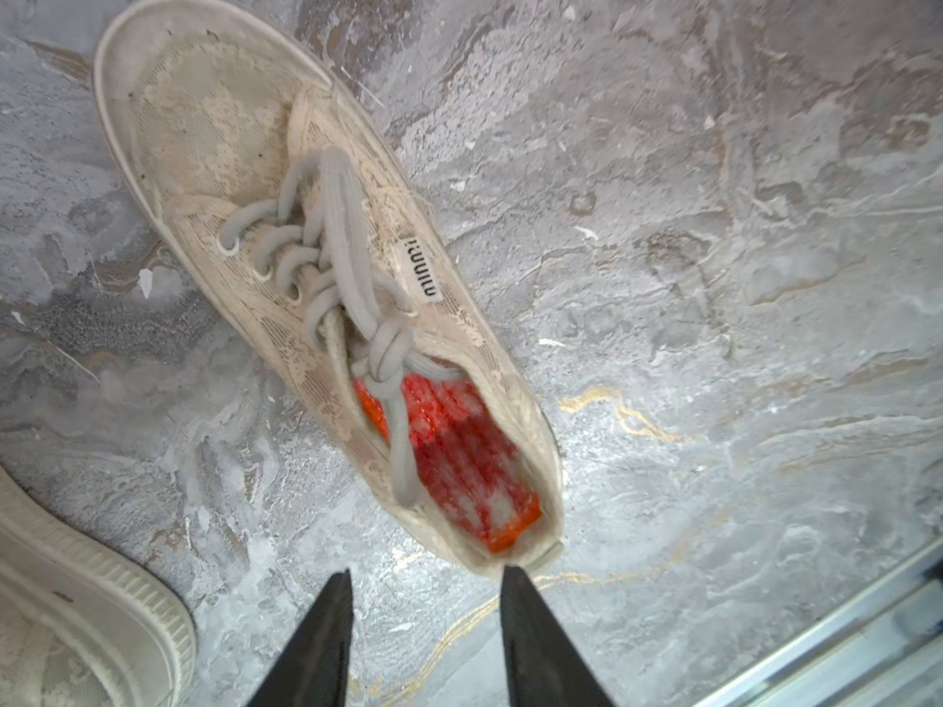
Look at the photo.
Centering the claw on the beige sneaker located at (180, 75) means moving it 87 millimetres left and 110 millimetres up.
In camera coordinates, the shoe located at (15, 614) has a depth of 151 millimetres.
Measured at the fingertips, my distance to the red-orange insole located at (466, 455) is 44 millimetres.
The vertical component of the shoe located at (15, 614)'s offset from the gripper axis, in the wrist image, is 61 millimetres down.
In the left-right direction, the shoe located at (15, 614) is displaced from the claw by 158 millimetres left.
